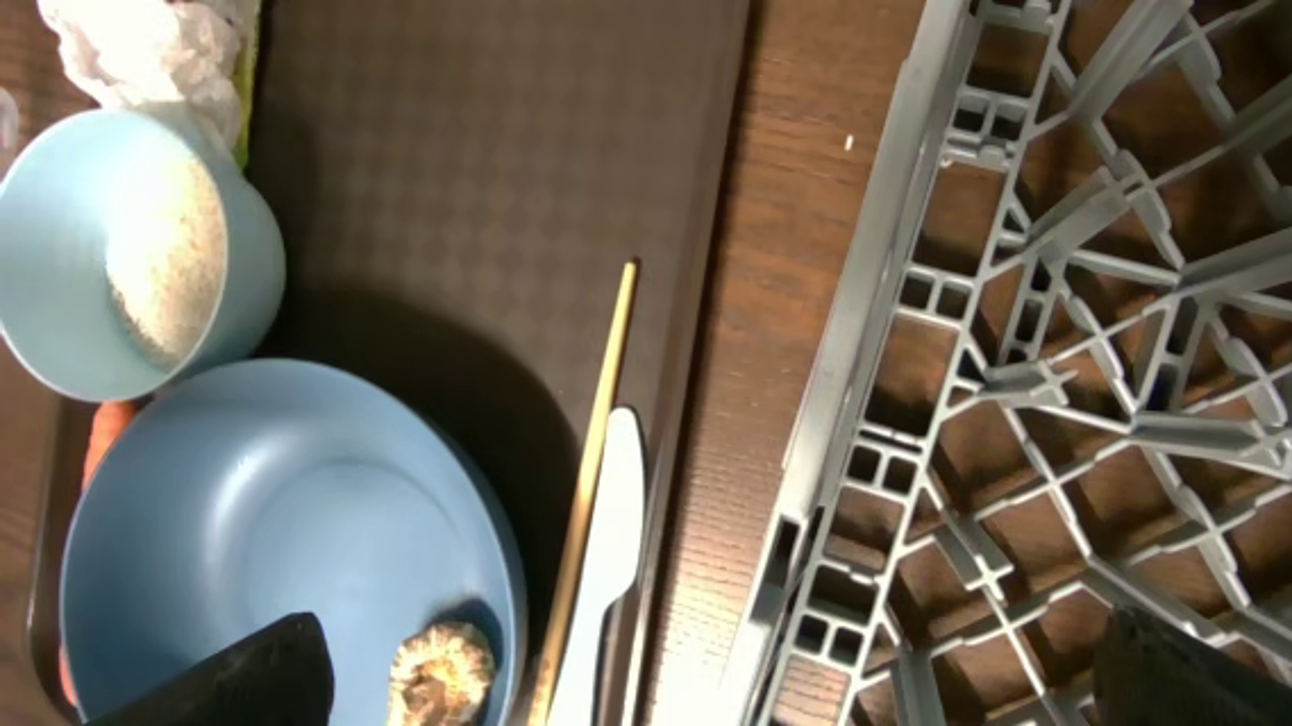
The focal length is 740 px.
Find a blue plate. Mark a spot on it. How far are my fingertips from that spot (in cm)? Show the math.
Where the fingertips would meet: pixel (717, 675), depth ≈ 9.5 cm
Blue plate: pixel (284, 500), depth ≈ 32.8 cm
Forward = object depth - fingertip depth = 32.8 - 9.5 = 23.3 cm
Right of the fingertips ≈ -19.4 cm
Down from the fingertips ≈ 0.8 cm
Total distance = sqrt(forward^2 + right^2 + down^2) = sqrt(23.3^2 + (-19.4)^2 + 0.8^2) = 30.3 cm
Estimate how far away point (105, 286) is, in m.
0.34
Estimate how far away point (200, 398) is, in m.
0.29
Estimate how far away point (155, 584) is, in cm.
31.2
